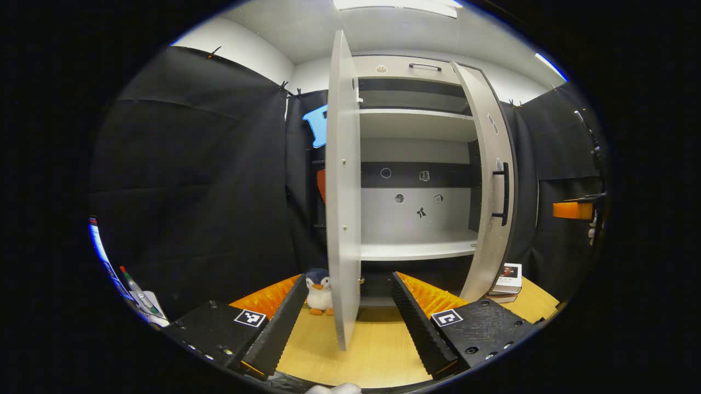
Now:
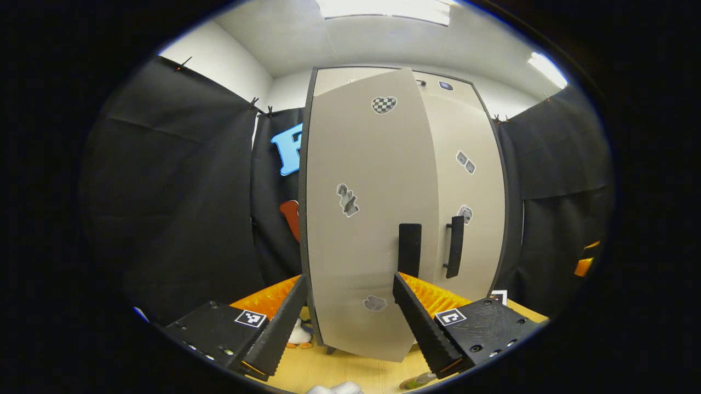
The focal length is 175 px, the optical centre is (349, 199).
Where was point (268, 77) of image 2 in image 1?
[290, 64]
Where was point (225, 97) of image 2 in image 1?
[257, 80]
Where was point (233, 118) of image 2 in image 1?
[265, 99]
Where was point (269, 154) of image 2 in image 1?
[301, 130]
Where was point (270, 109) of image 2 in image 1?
[299, 91]
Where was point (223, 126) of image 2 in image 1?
[257, 106]
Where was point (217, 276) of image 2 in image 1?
[250, 242]
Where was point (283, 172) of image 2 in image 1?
[316, 144]
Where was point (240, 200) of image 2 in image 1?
[274, 171]
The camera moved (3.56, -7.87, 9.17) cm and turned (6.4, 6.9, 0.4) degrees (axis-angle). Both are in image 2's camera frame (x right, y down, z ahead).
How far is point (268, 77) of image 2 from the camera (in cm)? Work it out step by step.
Match in image 1: (290, 64)
Lens distortion: too large to triangulate
Depth: about 115.2 cm
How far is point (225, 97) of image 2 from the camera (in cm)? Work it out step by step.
Match in image 1: (257, 80)
Lens distortion: too large to triangulate
Depth: about 56.6 cm
